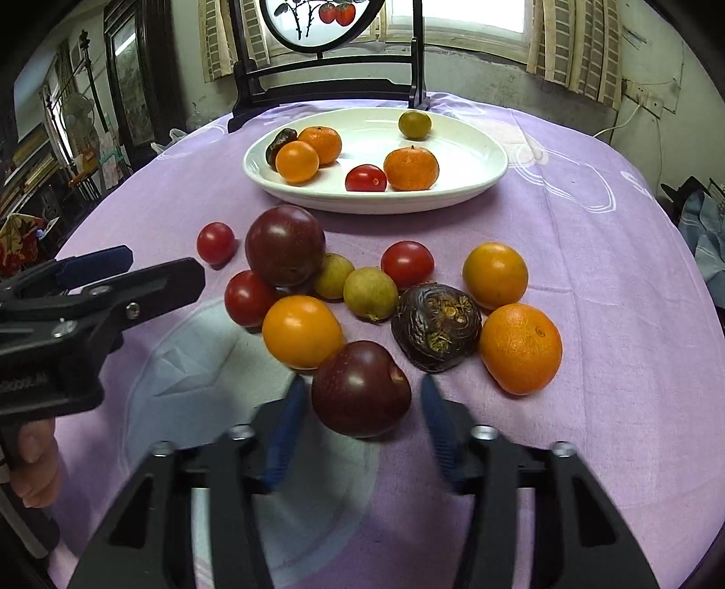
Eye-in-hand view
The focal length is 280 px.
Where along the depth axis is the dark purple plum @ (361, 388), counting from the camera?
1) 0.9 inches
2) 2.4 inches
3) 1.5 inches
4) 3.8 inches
4
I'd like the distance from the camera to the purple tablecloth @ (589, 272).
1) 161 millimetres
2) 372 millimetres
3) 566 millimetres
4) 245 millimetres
1
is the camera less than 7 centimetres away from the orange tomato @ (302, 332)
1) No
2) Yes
1
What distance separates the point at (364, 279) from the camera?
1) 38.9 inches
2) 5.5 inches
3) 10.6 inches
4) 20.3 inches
2
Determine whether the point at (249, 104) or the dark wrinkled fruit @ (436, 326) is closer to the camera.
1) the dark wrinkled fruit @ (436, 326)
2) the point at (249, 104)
1
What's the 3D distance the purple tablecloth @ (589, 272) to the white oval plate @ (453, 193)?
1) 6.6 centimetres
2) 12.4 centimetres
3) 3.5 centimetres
2
